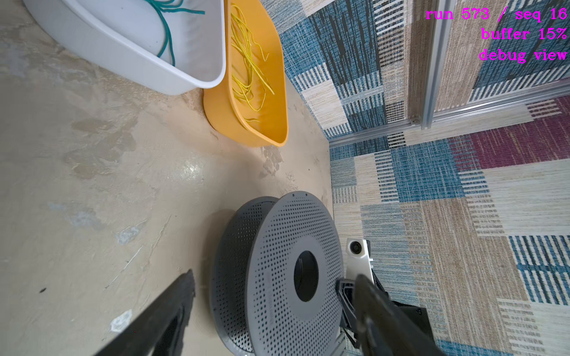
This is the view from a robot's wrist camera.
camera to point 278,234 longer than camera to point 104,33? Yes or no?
yes
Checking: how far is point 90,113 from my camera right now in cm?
17.7 cm
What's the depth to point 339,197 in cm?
90.2 cm
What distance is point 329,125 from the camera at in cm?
88.6 cm
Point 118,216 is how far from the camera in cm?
18.4 cm
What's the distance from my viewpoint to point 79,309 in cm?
15.4 cm
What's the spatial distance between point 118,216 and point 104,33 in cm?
13.9 cm
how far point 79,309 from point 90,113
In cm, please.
15.1 cm
